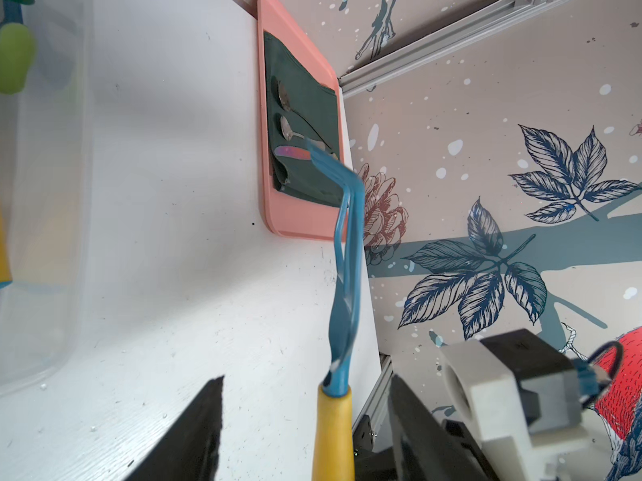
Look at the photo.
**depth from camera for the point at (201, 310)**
~0.282 metres

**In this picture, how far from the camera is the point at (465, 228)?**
~0.670 metres

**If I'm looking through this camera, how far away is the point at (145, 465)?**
~0.060 metres

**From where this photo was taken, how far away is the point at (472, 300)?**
~0.687 metres

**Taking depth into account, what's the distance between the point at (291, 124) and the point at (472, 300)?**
~0.578 metres

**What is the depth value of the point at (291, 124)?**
~0.455 metres

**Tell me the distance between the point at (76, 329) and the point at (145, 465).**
~0.192 metres

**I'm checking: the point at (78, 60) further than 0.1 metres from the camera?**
yes

